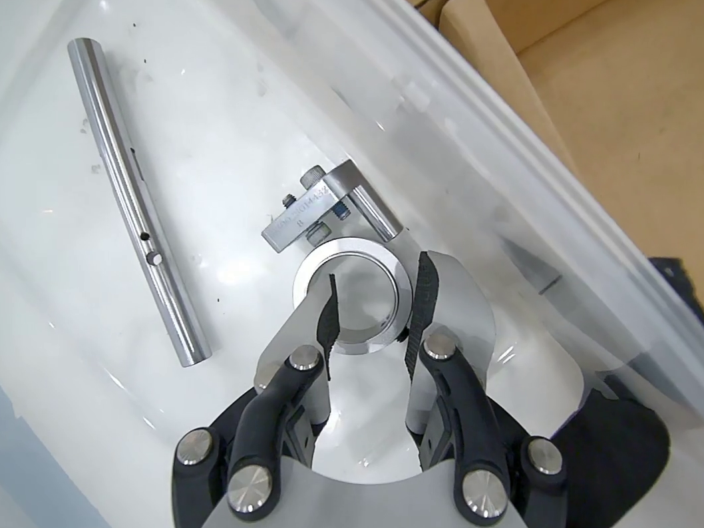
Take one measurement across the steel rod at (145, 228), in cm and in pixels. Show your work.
Actual span ~ 15.3 cm
Endpoints: (77, 39), (195, 364)
Span in the image = sqrt((195 - 77)**2 + (364 - 39)**2) = 346 px
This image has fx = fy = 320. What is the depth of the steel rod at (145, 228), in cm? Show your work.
Distance from the camera = focal length * actual span / span in the image = 320 * 15.3 / 346 = 14.2 cm
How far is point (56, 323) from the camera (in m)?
0.169
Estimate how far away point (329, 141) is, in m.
0.132
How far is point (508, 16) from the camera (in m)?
0.086
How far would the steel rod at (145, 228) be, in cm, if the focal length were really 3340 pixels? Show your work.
Distance from the camera = focal length * actual span / span in the image = 3340 * 15.3 / 346 = 147.7 cm
